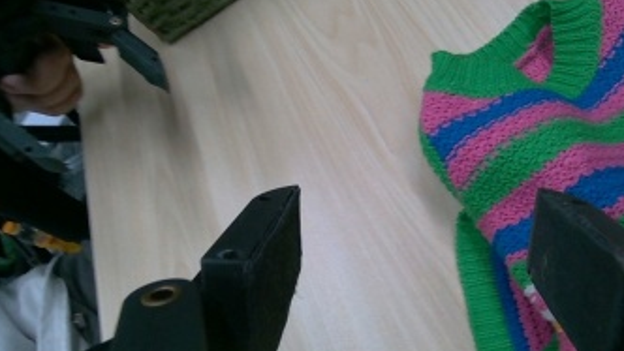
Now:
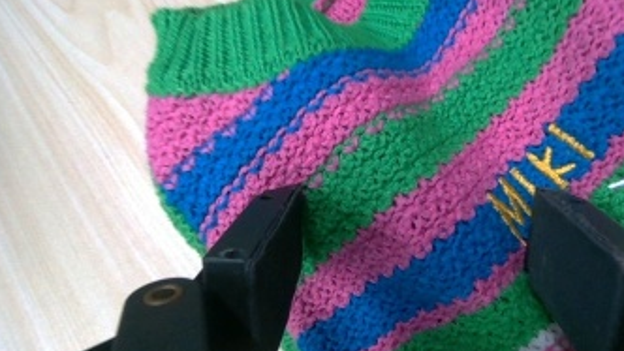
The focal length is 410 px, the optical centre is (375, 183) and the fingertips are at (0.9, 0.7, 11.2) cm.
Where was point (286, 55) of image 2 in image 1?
[510, 84]
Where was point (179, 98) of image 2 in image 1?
[446, 94]
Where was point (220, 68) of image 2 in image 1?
[471, 85]
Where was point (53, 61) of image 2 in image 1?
[314, 66]
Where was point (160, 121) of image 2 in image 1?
[433, 103]
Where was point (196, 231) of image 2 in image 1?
[443, 160]
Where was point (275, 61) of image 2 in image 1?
[504, 87]
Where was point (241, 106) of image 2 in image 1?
[479, 105]
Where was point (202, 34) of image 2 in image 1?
[463, 67]
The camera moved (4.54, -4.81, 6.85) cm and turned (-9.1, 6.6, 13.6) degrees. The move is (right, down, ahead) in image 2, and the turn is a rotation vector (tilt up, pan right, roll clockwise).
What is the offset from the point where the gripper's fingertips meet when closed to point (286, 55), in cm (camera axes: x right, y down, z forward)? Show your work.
Same point in image 1: (510, 84)
Lens distortion: small
Without the rotation = (510, 84) rotated by (9.1, -6.6, -13.6) degrees = (431, -9)
Parallax in x = 431 - 286 = 145 px
Pixels from centre = 431 - 375 = 56 px
Depth = (focal length × move right - pixels from centre × move ahead) / parallax = (410 × 4.54 - 56 × 6.85) / 145 = (1861.4 - 383.6) / 145 = 1477.8 / 145 = 10.2 cm
Right of the camera = (x - centre x) × depth / focal length = (286 - 375) × 10.2 / 410 = -2.2 cm
Down from the camera = (y - centre y) × depth / focal length = (55 - 183) × 10.2 / 410 = -3.2 cm
Offset = (right, down, depth) - fingertips = (-2.2, -3.2, 10.2) - (0.9, 0.7, 11.2) = (-3.1, -3.9, -1.0) cm
Between the fingers? no
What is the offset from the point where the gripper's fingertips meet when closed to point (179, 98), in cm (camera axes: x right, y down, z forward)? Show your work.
Same point in image 1: (446, 94)
Lens distortion: small
Without the rotation = (446, 94) rotated by (9.1, -6.6, -13.6) degrees = (369, 15)
Parallax in x = 369 - 179 = 190 px
Pixels from centre = 369 - 375 = -6 px
Depth = (focal length × move right - pixels from centre × move ahead) / parallax = (410 × 4.54 - (-6) × 6.85) / 190 = (1861.4 - (-41.1)) / 190 = 1902.5 / 190 = 10.0 cm
Right of the camera = (x - centre x) × depth / focal length = (179 - 375) × 10.0 / 410 = -4.8 cm
Down from the camera = (y - centre y) × depth / focal length = (98 - 183) × 10.0 / 410 = -2.1 cm
Offset = (right, down, depth) - fingertips = (-4.8, -2.1, 10.0) - (0.9, 0.7, 11.2) = (-5.7, -2.8, -1.2) cm
Between the fingers? no
